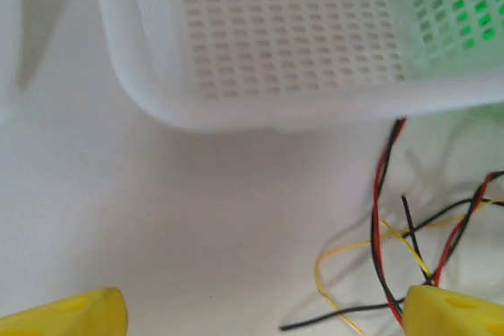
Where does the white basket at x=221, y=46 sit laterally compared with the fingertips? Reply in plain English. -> Looks like 3.0 centimeters to the left.
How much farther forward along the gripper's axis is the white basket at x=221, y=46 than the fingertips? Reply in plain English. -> 20.0 centimeters in the pointing direction.
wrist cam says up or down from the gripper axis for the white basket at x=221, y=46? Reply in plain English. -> The answer is up.
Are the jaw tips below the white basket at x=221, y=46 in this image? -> Yes.
